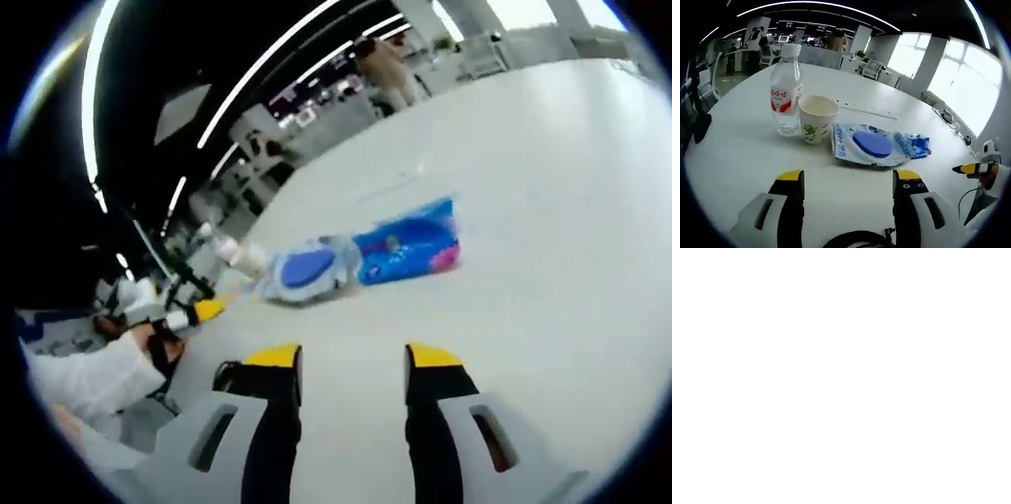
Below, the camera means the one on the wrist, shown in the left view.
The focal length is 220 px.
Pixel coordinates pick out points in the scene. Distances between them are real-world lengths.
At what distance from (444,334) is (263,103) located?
5.084m

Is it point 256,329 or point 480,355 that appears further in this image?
point 256,329

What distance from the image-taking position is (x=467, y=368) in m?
0.136

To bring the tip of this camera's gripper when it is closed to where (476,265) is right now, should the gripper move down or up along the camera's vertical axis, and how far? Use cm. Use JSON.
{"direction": "up", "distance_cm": 3.5}

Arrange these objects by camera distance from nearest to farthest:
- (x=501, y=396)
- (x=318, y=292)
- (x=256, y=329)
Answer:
1. (x=501, y=396)
2. (x=318, y=292)
3. (x=256, y=329)

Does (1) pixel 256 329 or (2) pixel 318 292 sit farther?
(1) pixel 256 329

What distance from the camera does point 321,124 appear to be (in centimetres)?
102.9

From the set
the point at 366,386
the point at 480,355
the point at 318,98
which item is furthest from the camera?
the point at 318,98

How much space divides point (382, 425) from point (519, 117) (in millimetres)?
533

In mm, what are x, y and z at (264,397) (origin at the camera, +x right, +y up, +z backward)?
(-28, -51, -57)

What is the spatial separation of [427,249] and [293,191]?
74.6 centimetres

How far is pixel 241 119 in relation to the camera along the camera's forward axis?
3.602 metres

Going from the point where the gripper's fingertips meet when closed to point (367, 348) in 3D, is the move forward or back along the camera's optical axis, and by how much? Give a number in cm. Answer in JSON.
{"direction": "forward", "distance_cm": 7.8}

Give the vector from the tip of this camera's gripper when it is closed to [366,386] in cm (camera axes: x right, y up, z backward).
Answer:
(0.5, -7.5, -4.8)

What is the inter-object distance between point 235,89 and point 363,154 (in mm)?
4226

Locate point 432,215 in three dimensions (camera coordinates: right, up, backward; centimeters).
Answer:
(9.3, 3.3, -23.2)

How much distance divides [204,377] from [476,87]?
1.136 metres

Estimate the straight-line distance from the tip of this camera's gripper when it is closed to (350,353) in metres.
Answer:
0.102

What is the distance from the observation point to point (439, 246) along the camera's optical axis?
22.4 cm

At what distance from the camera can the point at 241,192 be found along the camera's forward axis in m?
4.282

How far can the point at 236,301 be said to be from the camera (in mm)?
491

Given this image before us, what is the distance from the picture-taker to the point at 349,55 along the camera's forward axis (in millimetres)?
2334

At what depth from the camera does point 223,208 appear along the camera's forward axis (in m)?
4.386

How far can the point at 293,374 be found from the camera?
7.4 centimetres

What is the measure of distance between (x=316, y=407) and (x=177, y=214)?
532.0cm

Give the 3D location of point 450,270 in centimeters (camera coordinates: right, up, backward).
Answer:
(10.2, -2.6, -20.8)

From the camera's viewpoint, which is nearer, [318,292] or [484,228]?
[484,228]
